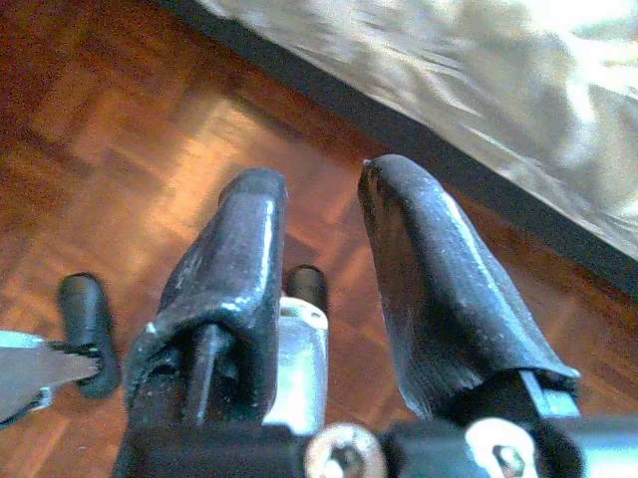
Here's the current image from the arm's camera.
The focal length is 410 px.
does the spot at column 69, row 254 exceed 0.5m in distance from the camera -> Yes.
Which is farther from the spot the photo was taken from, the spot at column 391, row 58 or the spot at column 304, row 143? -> The spot at column 304, row 143.
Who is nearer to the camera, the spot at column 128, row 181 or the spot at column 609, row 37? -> The spot at column 609, row 37.
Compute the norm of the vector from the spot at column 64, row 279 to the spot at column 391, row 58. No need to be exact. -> 0.59m.
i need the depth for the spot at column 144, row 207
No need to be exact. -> 0.65m.
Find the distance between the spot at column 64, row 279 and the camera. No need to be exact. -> 0.63m.
